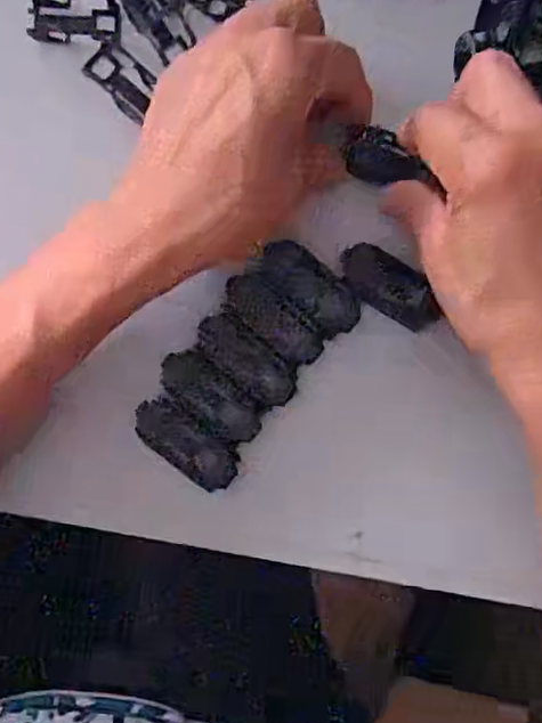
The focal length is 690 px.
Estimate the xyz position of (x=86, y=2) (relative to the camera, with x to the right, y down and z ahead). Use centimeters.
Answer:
(-8.3, -16.1, 30.9)

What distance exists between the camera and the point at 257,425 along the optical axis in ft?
0.999

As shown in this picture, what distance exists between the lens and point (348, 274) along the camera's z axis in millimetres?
316

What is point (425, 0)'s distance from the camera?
338 mm

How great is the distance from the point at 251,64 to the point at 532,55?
14.9 centimetres

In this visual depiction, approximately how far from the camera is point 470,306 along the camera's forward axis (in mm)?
267

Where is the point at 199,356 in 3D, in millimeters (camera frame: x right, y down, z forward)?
(-32, -2, 304)

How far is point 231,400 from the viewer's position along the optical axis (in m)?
0.303

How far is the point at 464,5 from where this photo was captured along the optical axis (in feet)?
1.100

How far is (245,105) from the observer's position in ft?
0.804

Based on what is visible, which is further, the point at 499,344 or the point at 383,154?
the point at 383,154

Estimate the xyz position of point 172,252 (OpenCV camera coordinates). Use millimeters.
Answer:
(-36, -40, 250)

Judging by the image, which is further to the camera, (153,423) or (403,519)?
(403,519)

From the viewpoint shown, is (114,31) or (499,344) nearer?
(499,344)

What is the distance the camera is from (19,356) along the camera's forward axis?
23.8cm

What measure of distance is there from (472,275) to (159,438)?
144 mm

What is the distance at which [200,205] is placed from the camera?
0.248 m

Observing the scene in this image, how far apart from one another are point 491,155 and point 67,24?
19.5cm

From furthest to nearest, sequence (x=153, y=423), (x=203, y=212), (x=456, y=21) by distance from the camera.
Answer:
1. (x=456, y=21)
2. (x=153, y=423)
3. (x=203, y=212)

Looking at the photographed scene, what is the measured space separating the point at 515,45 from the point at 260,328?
0.174 meters

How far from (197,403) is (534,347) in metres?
0.137

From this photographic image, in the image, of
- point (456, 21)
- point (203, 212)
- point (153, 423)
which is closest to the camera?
point (203, 212)

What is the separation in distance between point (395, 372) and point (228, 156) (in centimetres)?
14.9
